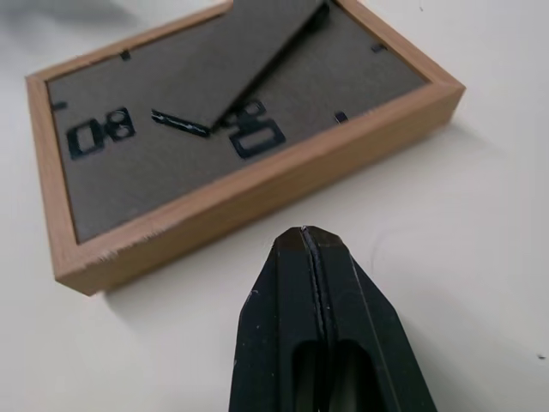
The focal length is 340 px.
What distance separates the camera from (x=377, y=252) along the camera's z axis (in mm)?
125

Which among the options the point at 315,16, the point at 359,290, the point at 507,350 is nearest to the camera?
the point at 359,290

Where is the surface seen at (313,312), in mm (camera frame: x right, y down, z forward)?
(8, 20, 63)

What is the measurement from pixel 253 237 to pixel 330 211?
33 millimetres

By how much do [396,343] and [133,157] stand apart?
4.29 inches

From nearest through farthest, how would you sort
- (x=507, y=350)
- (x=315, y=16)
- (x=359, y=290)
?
(x=359, y=290) < (x=507, y=350) < (x=315, y=16)

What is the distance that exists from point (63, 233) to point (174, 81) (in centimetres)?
7.4

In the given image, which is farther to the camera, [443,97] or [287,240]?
[443,97]

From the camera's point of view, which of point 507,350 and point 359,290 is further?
point 507,350

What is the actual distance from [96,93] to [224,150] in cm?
7.3

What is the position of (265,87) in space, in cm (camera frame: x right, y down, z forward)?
(-0.2, -4.9, 14.0)

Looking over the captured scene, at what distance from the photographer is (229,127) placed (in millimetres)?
130

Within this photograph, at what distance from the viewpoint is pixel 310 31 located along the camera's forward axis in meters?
0.16

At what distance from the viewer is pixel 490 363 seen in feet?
0.34

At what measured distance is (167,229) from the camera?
109mm

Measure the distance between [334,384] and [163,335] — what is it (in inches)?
2.94

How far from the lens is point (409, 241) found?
126 millimetres

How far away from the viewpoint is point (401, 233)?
0.13 m

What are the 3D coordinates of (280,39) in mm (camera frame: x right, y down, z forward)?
(4, -71, 144)

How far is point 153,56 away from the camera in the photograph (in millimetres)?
162

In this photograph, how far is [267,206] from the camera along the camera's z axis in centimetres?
12.8

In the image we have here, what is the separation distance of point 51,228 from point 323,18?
0.14 meters
